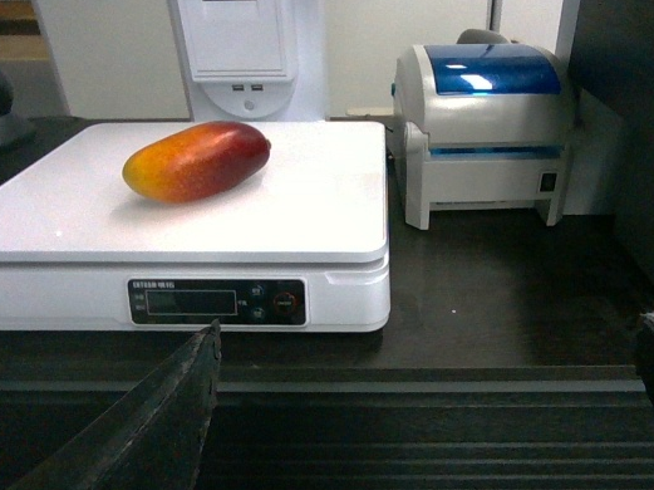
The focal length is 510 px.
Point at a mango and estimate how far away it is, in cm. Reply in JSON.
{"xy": [196, 163], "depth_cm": 40.3}
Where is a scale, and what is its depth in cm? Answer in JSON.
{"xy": [70, 268], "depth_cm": 37.3}
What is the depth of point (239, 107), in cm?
66.4
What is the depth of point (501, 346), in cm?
40.5
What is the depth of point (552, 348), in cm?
40.2
